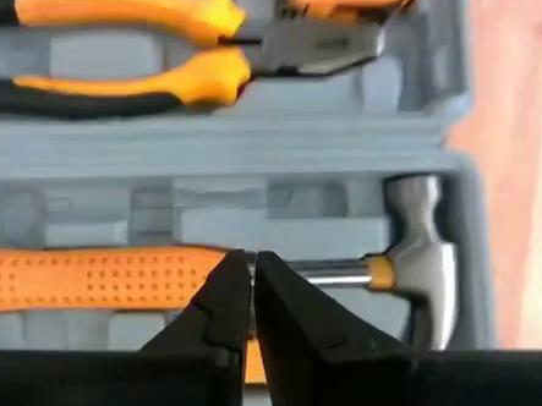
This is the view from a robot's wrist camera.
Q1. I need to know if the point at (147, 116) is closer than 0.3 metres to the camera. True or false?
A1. True.

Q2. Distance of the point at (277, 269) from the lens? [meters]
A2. 0.094 metres.

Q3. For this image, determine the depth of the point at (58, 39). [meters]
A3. 0.157 metres.

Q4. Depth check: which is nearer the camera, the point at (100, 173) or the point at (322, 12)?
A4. The point at (100, 173).

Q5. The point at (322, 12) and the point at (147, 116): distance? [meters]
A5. 0.082 metres.

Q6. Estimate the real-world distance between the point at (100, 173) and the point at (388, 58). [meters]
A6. 0.124 metres.

